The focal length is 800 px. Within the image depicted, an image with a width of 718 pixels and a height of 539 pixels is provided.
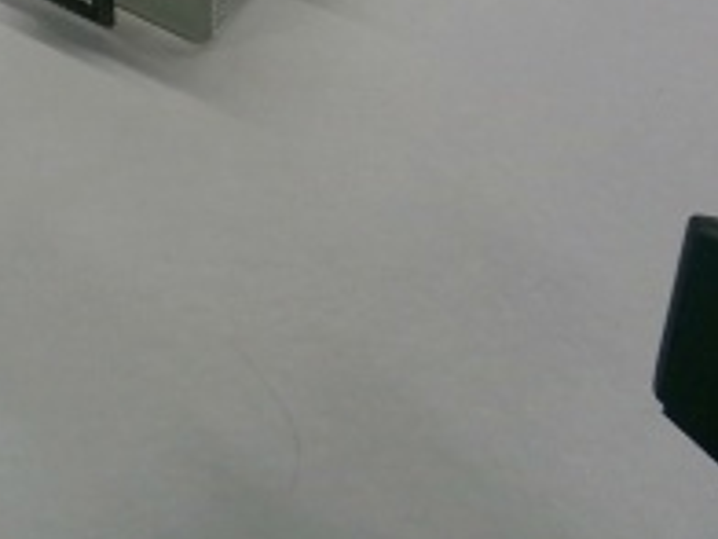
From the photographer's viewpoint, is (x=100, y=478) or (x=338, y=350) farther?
(x=338, y=350)

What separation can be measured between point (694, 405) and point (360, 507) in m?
0.085

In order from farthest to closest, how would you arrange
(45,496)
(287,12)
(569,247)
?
1. (287,12)
2. (569,247)
3. (45,496)

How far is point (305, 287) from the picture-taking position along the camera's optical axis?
0.189 metres

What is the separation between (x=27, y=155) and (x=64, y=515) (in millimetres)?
90

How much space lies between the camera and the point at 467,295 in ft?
0.638

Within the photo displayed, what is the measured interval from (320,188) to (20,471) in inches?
3.80

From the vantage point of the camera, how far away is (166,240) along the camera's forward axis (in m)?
0.188

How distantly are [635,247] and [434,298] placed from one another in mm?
51

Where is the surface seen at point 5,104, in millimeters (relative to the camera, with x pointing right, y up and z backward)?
(-94, 44, -198)

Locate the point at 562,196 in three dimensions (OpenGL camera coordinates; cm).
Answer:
(4.9, 1.9, -21.0)

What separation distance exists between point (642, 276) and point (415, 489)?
76 mm

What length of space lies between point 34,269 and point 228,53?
0.267 feet

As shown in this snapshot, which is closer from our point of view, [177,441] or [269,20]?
[177,441]

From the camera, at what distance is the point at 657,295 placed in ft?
0.664

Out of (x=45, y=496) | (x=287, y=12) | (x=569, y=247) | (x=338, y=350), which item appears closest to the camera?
(x=45, y=496)

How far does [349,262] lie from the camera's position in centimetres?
19.3

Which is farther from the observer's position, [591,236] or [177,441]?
[591,236]

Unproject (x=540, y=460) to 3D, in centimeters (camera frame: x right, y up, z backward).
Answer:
(3.6, -3.9, -18.0)

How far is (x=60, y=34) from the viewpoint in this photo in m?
0.210

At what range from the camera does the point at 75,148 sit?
0.640 feet

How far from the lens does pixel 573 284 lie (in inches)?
7.88

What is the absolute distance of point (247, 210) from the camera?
195 mm
